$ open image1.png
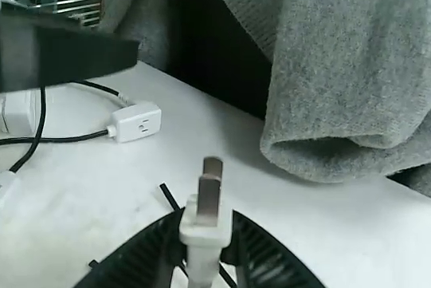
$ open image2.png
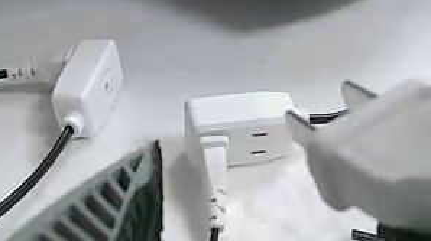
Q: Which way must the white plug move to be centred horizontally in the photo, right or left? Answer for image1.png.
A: right
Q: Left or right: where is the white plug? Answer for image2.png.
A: left
